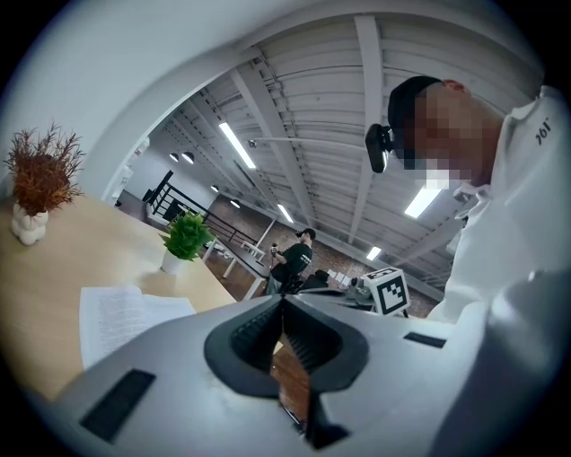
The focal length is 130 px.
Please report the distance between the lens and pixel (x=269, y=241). 477.5 cm
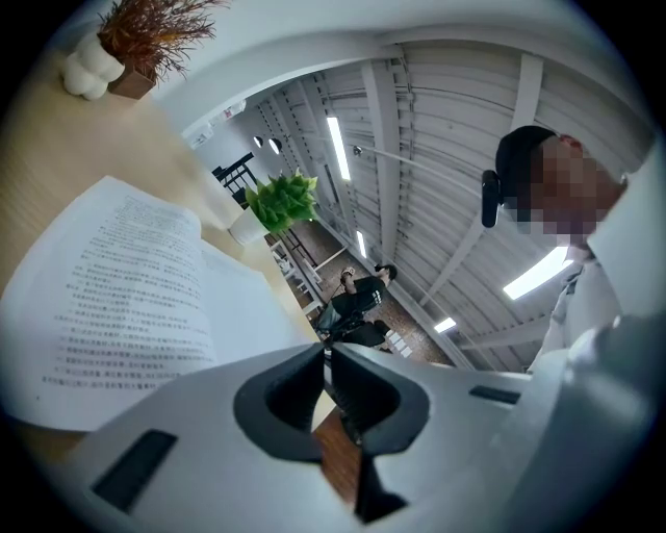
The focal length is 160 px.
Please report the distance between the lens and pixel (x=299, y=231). 487.3 cm
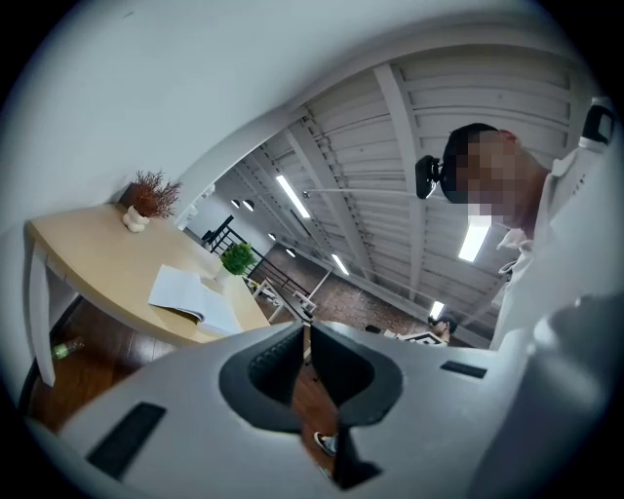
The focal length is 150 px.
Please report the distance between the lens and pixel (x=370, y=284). 452.0 cm
